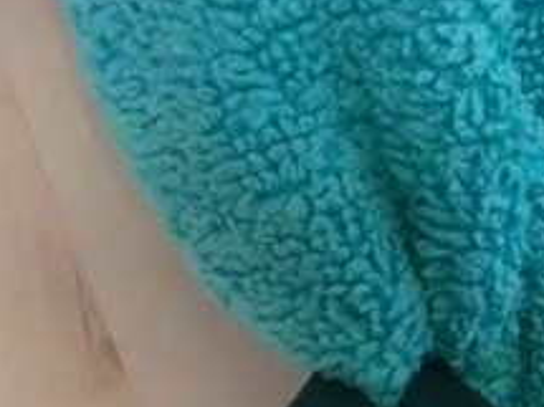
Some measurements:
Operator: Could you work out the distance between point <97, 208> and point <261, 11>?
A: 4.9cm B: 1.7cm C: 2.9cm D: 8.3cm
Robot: C
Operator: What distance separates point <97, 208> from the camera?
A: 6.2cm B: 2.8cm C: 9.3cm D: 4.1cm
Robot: C
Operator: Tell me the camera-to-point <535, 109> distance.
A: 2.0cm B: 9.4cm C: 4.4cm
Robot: B
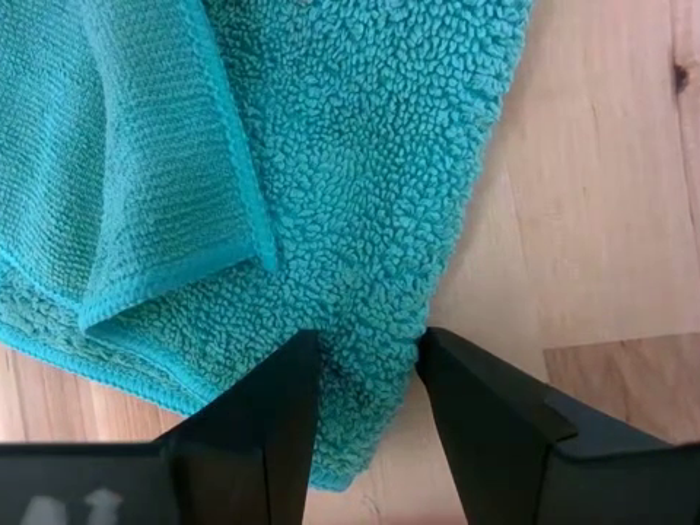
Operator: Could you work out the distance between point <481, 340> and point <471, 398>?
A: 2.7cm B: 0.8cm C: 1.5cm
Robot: A
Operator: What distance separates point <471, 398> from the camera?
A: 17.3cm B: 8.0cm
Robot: B
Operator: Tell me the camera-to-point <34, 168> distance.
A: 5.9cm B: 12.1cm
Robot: B
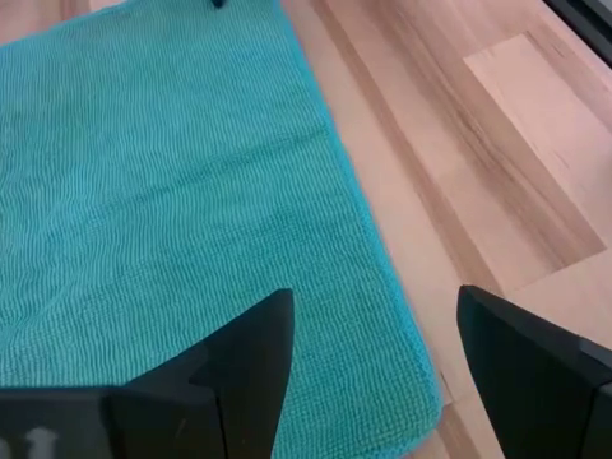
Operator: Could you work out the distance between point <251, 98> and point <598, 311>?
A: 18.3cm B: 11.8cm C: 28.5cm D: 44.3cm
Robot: A
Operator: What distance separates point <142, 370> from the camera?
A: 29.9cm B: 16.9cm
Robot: B
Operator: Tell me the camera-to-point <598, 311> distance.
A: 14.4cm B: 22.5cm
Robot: A
